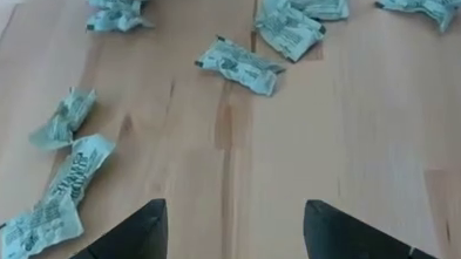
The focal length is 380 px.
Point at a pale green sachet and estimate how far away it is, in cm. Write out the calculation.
Pixel: (52, 136)
Edge pixels: (42, 148), (93, 91)
Span in the image = √((93 - 42)² + (148 - 91)²) = 76 px
True span ≈ 5.1 cm
Depth = focal length × true span / span in the image = 380 × 5.1 / 76 = 25.5 cm
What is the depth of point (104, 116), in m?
0.260
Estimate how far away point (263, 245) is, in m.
0.191
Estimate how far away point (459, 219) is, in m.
0.175
